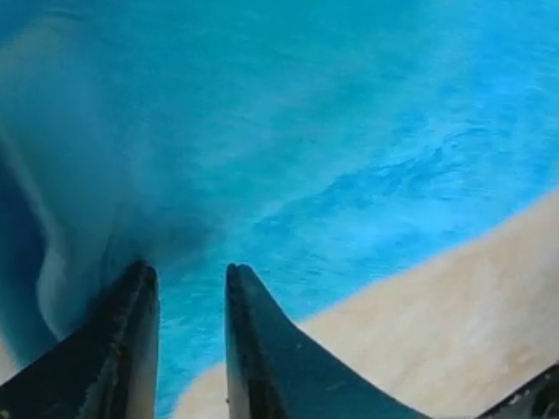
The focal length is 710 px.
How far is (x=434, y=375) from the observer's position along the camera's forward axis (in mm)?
329

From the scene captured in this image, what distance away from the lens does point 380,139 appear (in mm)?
171

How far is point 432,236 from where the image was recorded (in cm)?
21.6

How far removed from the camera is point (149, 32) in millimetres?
119

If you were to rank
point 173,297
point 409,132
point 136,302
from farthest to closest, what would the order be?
point 409,132 → point 173,297 → point 136,302

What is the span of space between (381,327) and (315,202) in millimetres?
112

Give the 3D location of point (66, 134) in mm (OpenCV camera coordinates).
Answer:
(-37, -13, 119)

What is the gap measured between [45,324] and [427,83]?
102mm

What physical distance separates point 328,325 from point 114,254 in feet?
0.39

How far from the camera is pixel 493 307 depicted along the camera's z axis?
329 millimetres

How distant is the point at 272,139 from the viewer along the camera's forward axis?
149 mm

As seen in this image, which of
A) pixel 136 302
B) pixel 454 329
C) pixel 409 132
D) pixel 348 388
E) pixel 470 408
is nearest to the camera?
pixel 348 388

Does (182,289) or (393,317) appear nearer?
(182,289)

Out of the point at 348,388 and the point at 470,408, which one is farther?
the point at 470,408

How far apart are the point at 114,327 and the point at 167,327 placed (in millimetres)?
53

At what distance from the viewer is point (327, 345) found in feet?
0.81

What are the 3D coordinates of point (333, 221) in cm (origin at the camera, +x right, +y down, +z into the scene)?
(1.3, 0.3, 17.8)

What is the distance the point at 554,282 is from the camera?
36.5 cm

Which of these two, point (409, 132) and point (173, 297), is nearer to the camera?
point (173, 297)

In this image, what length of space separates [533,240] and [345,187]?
17.1 centimetres

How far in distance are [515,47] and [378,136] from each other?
0.05 metres

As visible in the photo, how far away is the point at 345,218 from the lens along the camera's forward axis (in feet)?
0.59

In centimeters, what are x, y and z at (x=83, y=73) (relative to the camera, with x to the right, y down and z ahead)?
(-3.3, -2.3, 11.6)
